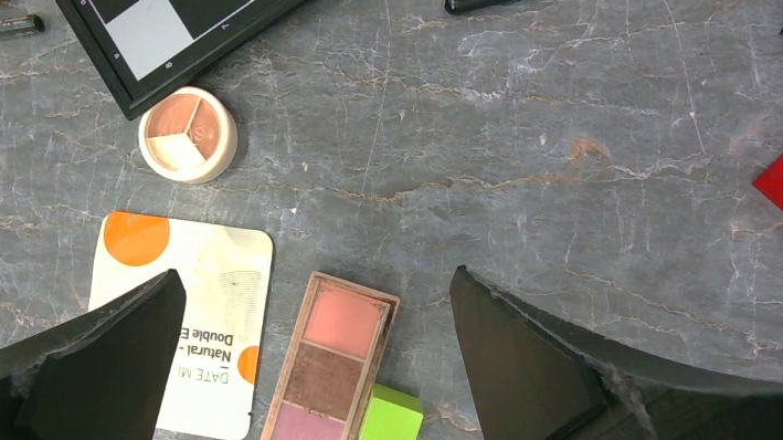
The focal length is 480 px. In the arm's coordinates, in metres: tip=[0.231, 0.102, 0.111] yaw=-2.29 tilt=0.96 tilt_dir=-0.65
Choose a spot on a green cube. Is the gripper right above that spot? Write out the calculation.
Green cube: at (393, 418)
Going straight down, the gripper lands at: (339, 271)
Gap right in the image ~ 0.027 m
Gap up in the image ~ -0.067 m
Image right, in the arm's axes = (cos(yaw), sin(yaw)) = (cos(-2.29), sin(-2.29)) = (-0.659, -0.752)
Image up, in the arm's axes = (-sin(yaw), cos(yaw)) = (0.752, -0.659)
Move = gap right * image right + gap up * image up = 0.027 * (-0.659, -0.752) + (-0.067) * (0.752, -0.659) = (-0.068, 0.024) m
Goal = tip + move = (0.231, 0.102) + (-0.068, 0.024) = (0.163, 0.126) m
Distance to move = sqrt((-0.068)**2 + 0.024**2) = 0.072 m
Lined up (within 0.02 m)? 0.072 >= 0.02, so no
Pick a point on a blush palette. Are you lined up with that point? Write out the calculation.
Blush palette: at (348, 313)
Going straight down, the gripper lands at: (339, 271)
Gap right in the image ~ 0.004 m
Gap up in the image ~ -0.020 m
Image right, in the arm's axes = (cos(yaw), sin(yaw)) = (cos(-2.29), sin(-2.29)) = (-0.659, -0.752)
Image up, in the arm's axes = (-sin(yaw), cos(yaw)) = (0.752, -0.659)
Move = gap right * image right + gap up * image up = 0.004 * (-0.659, -0.752) + (-0.020) * (0.752, -0.659) = (-0.018, 0.010) m
Goal = tip + move = (0.231, 0.102) + (-0.018, 0.010) = (0.213, 0.112) m
Distance to move = sqrt((-0.018)**2 + 0.010**2) = 0.021 m
Lined up (within 0.02 m)? 0.021 >= 0.02, so no
